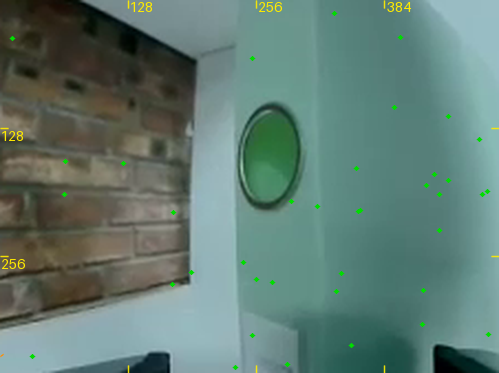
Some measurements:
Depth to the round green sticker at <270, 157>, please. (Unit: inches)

Around 3.1 inches.

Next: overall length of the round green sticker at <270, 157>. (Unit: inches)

Around 1.0 inches.

